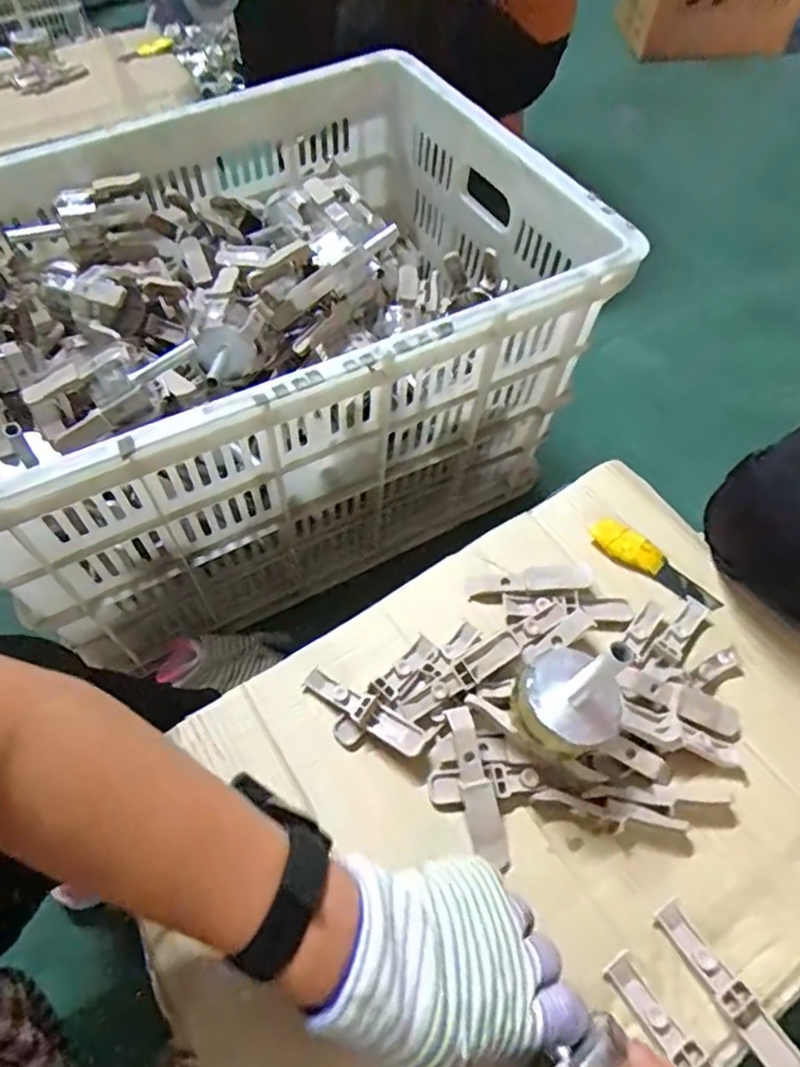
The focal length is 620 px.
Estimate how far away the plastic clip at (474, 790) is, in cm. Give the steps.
Edge pixels: (455, 707), (497, 871)
Real size ~ 11.5 cm
Size in pixels = sqrt((497 - 455)**2 + (871 - 707)**2) = 169 px
Distance = focal length * real size / size in pixels = 620 * 11.5 / 169 = 42.2 cm
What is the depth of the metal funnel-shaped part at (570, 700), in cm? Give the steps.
Edge pixels: (510, 700), (623, 701)
Real size ~ 7.1 cm
Size in pixels = sqrt((623 - 510)**2 + (701 - 700)**2) = 113 px
Distance = focal length * real size / size in pixels = 620 * 7.1 / 113 = 39.0 cm
